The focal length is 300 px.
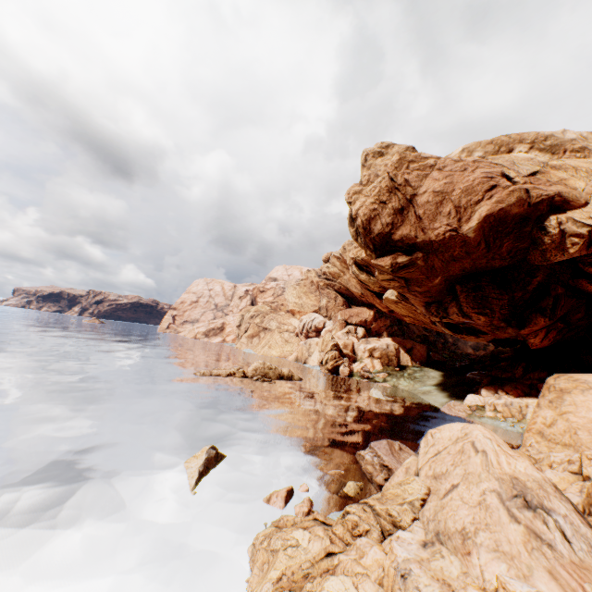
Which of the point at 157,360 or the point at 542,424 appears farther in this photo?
the point at 157,360

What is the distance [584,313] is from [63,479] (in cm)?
5293

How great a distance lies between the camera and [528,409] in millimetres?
36500

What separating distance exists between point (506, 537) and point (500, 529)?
6.1 inches

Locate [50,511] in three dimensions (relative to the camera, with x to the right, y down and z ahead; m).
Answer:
(-9.51, 8.33, 11.46)

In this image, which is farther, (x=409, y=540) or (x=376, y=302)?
(x=376, y=302)

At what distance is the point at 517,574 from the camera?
18.5 feet

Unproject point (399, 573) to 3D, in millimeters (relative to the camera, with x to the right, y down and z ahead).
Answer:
(2235, 6023, 6414)

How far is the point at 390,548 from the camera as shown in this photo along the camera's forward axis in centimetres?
708

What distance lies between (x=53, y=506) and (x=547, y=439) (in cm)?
1840

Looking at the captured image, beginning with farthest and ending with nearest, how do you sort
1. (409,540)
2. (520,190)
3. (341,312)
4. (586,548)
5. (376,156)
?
(341,312) > (376,156) > (520,190) > (409,540) > (586,548)

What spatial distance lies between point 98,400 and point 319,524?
23.7 m

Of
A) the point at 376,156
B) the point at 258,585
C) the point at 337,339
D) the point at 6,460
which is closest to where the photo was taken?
the point at 258,585

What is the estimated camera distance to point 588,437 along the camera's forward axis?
28.7 feet

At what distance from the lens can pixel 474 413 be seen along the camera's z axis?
3906cm

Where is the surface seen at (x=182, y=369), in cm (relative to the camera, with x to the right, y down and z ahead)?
(-1713, 1112, 4475)

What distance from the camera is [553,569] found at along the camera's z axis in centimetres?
554

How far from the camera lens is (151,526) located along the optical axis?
1130 cm

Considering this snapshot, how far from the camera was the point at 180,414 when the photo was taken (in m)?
24.5

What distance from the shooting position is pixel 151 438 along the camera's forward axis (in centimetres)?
1911

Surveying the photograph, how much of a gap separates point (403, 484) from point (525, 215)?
34140mm

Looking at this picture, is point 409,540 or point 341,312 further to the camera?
point 341,312

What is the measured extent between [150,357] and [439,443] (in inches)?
2079
